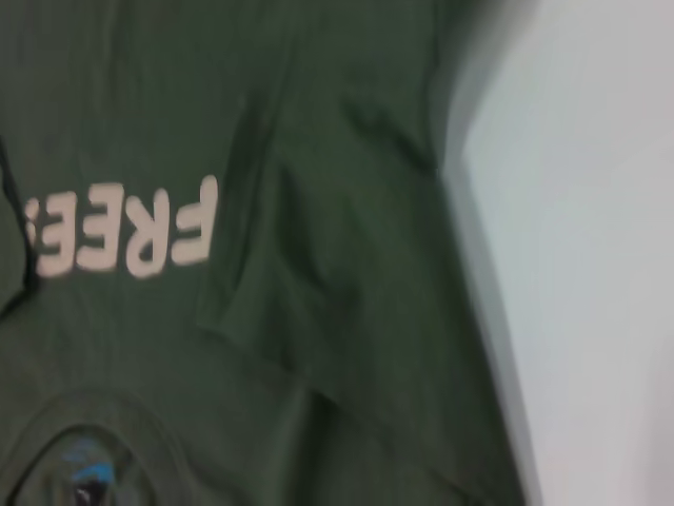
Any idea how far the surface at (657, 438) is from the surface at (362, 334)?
118 millimeters
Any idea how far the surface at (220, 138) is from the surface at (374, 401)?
172 millimeters
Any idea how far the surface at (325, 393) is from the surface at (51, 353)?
206 millimeters
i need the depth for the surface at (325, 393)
283 millimeters
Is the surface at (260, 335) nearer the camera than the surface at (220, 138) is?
yep
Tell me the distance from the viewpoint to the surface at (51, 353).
397 millimeters
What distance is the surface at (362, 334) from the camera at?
277 millimeters
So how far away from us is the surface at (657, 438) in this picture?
225 millimeters
